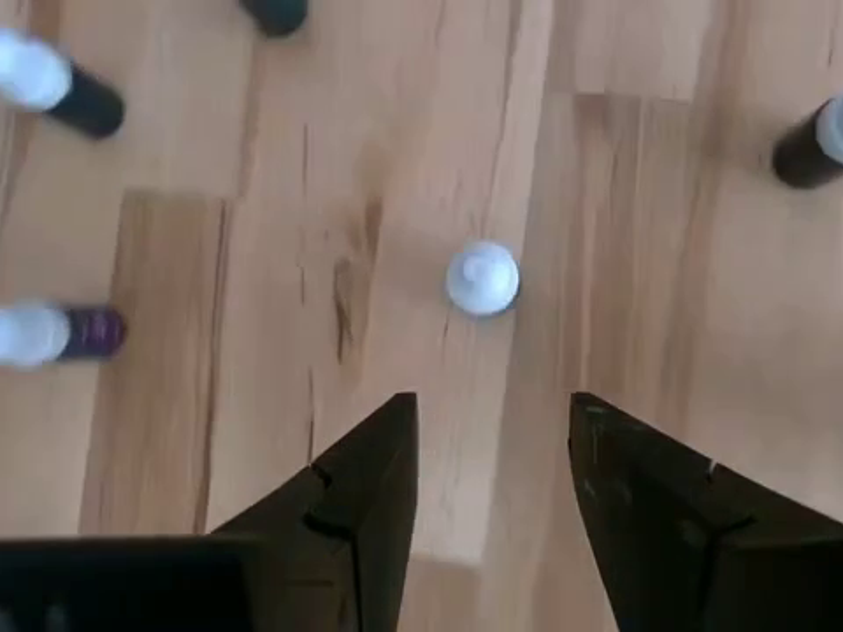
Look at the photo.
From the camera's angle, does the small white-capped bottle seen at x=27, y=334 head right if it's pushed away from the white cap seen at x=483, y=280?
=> no
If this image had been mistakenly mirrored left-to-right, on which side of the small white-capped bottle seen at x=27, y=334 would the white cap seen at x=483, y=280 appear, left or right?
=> left
